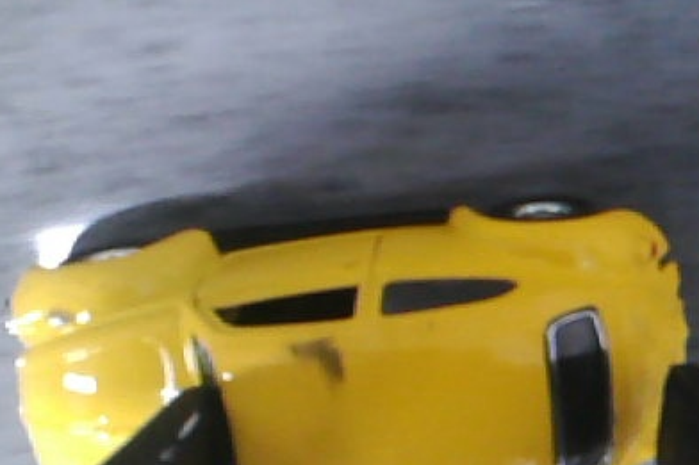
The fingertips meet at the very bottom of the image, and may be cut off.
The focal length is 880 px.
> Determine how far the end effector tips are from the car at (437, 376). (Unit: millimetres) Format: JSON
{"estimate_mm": 14}
